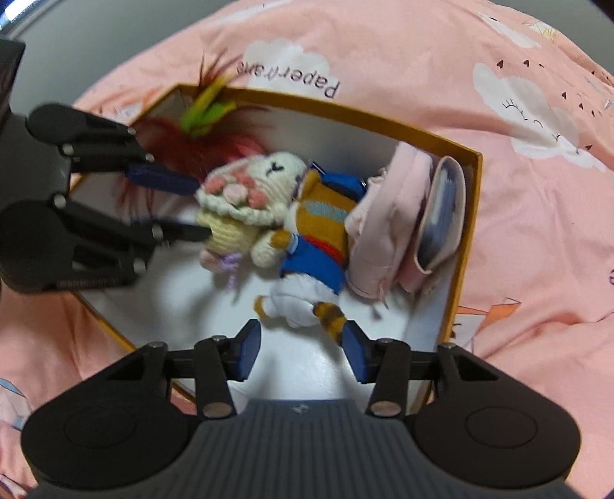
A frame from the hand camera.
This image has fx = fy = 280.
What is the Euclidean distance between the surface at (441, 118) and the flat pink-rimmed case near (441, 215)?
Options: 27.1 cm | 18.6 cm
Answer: 18.6 cm
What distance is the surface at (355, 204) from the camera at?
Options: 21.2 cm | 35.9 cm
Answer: 21.2 cm
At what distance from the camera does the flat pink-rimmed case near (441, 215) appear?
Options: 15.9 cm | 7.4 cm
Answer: 15.9 cm
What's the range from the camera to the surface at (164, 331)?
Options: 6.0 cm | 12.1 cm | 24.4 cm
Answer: 24.4 cm
